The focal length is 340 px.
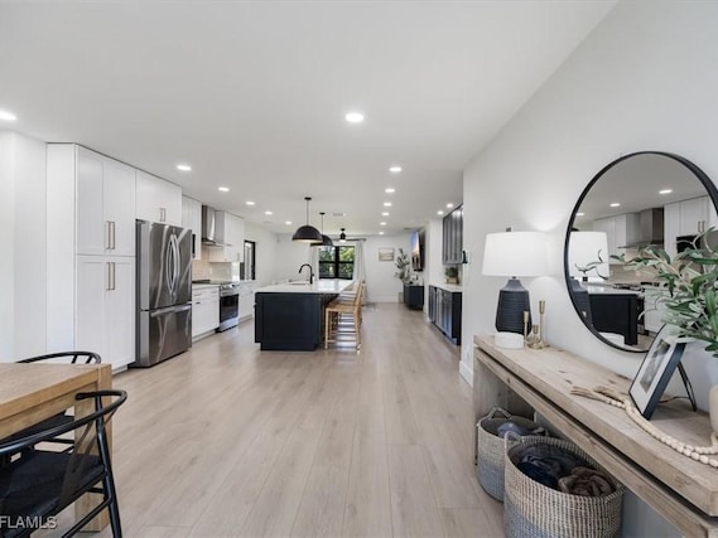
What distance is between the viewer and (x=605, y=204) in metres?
1.52

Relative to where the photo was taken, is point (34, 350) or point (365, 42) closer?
point (365, 42)

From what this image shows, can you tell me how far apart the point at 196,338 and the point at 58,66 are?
14.9ft

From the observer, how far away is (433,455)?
2.24 meters

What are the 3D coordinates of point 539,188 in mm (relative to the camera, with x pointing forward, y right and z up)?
(2150, 1178, 524)

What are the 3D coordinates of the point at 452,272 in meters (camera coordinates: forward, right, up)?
(6.83, 1.92, -0.08)

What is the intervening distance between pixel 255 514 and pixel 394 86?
2.58 metres

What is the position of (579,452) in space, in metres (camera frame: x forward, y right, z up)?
(1.63, 1.10, -0.91)

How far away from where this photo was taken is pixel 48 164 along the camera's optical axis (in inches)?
137

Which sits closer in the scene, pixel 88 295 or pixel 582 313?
pixel 582 313

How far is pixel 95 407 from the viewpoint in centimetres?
157

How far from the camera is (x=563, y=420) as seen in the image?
3.96 feet

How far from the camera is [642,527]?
4.41 ft

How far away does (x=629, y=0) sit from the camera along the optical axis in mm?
1386

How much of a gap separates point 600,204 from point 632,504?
1.32 m

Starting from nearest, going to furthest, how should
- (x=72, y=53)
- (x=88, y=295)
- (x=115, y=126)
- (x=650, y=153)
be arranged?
(x=650, y=153), (x=72, y=53), (x=115, y=126), (x=88, y=295)

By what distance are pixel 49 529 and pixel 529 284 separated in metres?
2.97

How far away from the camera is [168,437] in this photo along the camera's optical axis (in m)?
2.53

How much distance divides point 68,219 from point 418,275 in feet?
27.9

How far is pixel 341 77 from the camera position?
211 centimetres

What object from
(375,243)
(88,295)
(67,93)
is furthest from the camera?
(375,243)

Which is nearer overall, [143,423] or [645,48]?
[645,48]

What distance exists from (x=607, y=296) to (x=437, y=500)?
1.37 meters
